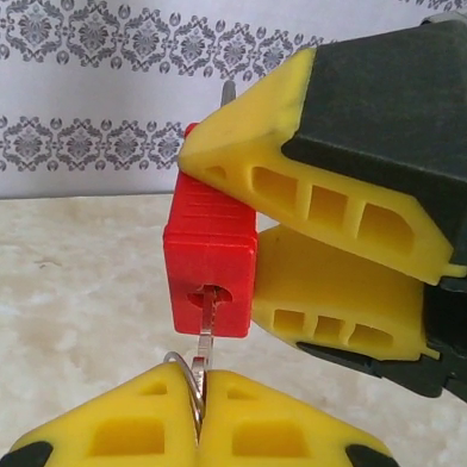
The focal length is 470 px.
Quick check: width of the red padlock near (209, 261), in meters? 0.021 meters
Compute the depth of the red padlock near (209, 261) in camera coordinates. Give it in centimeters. I'd estimate 10.5 centimeters.
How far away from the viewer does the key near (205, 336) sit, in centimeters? Roughly 10.3 centimeters from the viewpoint.
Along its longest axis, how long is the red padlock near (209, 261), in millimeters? Best guess, 32 millimeters.
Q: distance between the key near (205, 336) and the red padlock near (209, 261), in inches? 0.6 inches or so.
